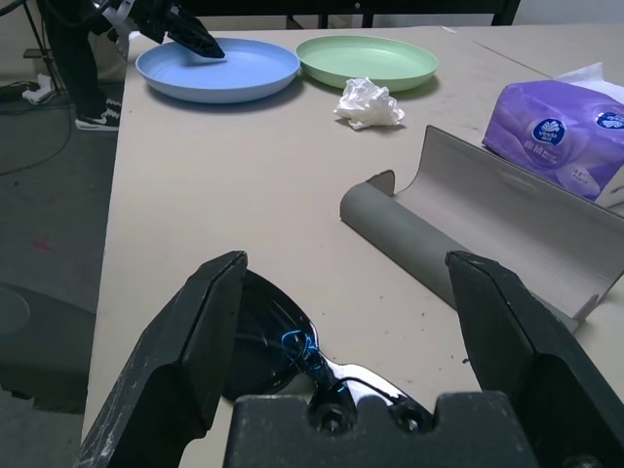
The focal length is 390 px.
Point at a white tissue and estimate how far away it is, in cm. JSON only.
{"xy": [367, 104], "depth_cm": 38.1}
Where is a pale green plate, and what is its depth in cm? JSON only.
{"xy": [397, 65], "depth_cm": 54.3}
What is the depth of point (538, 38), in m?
0.764
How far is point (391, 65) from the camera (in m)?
0.542
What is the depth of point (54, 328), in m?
0.368
